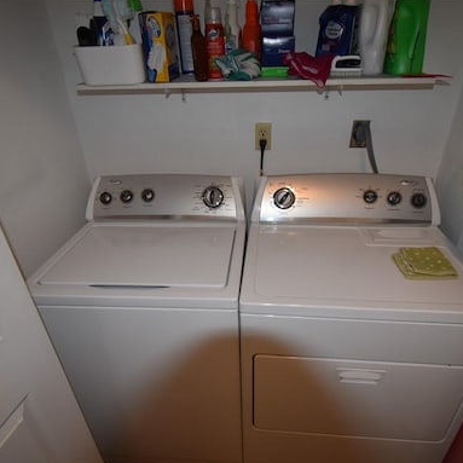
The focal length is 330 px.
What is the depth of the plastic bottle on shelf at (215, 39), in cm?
114.3
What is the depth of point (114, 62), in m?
1.121
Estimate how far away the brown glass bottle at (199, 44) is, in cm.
115.2
